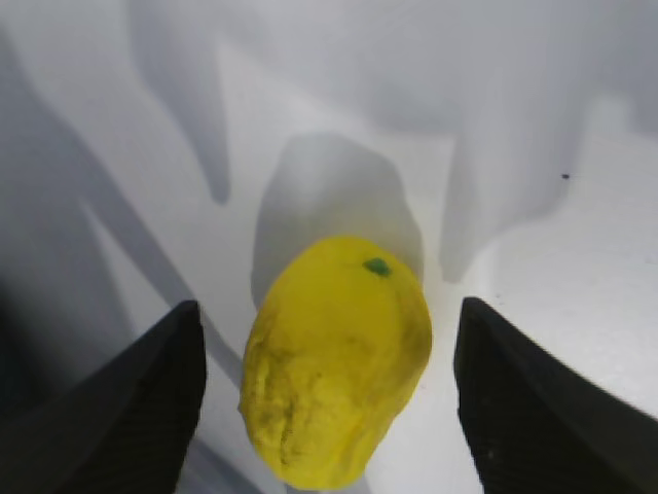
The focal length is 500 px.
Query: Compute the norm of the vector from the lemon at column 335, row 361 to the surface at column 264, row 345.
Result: 2.0 centimeters.
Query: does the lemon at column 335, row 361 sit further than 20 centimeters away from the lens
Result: Nope.
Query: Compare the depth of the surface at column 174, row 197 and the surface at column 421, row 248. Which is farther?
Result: The surface at column 174, row 197.
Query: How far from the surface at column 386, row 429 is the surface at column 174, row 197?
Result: 9.9 centimeters.
